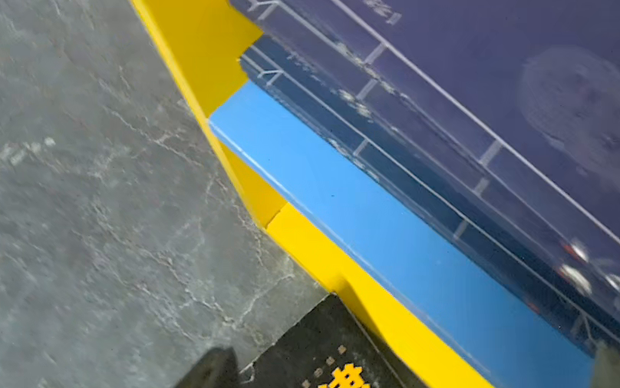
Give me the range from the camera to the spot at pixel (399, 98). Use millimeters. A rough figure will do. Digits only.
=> 170
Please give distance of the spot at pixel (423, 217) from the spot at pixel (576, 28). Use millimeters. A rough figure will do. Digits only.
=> 88
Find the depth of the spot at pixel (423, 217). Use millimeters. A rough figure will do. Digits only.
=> 204
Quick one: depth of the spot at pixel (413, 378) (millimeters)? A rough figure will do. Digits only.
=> 330
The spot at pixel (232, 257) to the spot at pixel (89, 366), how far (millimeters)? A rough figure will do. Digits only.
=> 94
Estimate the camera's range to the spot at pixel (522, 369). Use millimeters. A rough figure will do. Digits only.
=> 188
